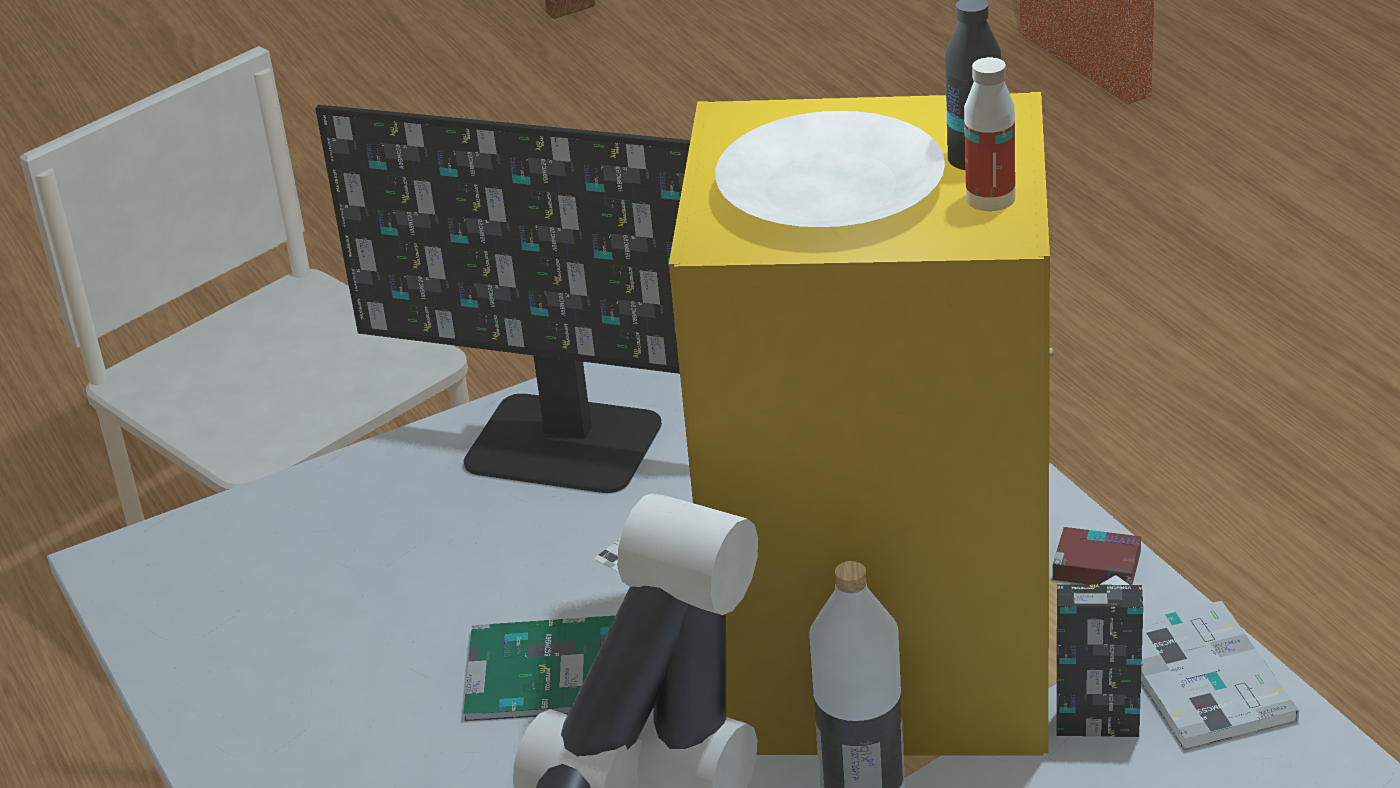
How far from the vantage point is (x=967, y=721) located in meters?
2.624

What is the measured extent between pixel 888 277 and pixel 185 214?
172.8 centimetres

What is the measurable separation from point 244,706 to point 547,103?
270.2 centimetres

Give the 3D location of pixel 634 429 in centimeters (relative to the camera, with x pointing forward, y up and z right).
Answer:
(316.6, -4.5, -8.3)

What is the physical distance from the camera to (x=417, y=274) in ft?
10.092

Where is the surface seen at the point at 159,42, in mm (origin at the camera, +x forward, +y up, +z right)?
(5707, 802, -1233)

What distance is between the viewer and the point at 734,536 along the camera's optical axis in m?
2.348

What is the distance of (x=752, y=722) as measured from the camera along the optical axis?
2650 mm

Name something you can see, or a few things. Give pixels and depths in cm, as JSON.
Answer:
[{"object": "monitor", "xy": [517, 268], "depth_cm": 302.0}]

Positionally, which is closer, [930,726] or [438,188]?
[930,726]

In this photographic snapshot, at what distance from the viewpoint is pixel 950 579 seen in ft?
8.250

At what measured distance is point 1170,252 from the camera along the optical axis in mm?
4656

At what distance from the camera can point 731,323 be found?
2.357m

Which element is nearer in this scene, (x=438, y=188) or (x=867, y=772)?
(x=867, y=772)

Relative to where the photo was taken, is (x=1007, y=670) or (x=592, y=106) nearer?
(x=1007, y=670)

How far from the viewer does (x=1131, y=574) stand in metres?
2.837

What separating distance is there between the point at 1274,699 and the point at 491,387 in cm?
208.5

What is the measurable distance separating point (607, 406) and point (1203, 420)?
4.591ft
